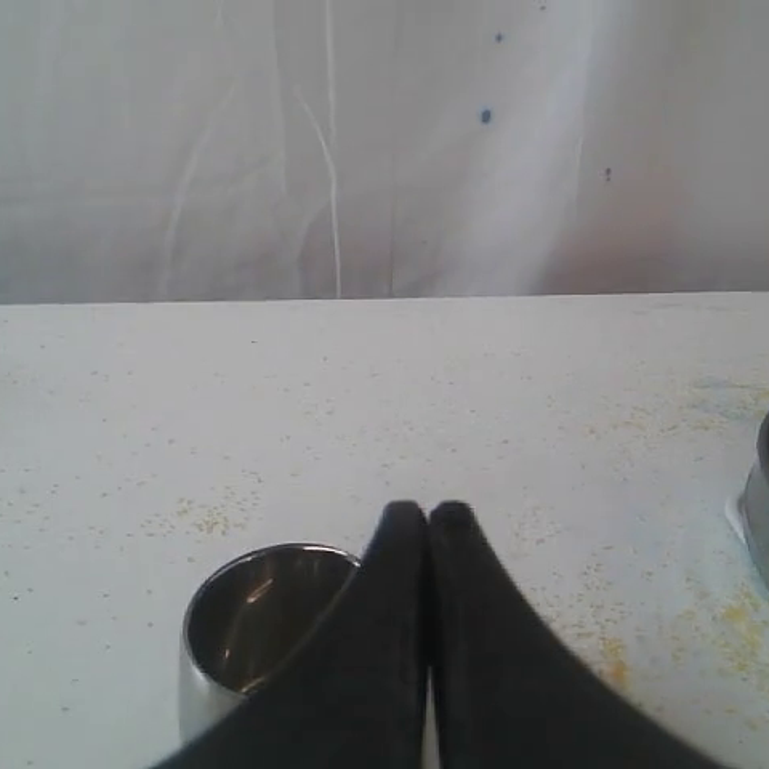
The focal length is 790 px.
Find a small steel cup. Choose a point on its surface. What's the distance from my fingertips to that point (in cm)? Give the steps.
Where the fingertips would meet: pixel (426, 559), depth ≈ 12.0 cm
Small steel cup: pixel (260, 607), depth ≈ 28.5 cm
Forward = object depth − fingertip depth = 28.5 − 12.0 = 16.5 cm
Right of the fingertips ≈ -5.8 cm
Down from the fingertips ≈ 6.1 cm
Distance = √(forward² + right² + down²) = √(16.5² + (-5.8)² + 6.1²) = 18.5 cm
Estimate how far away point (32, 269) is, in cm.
71.0
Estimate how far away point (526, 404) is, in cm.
53.2
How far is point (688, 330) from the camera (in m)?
0.66
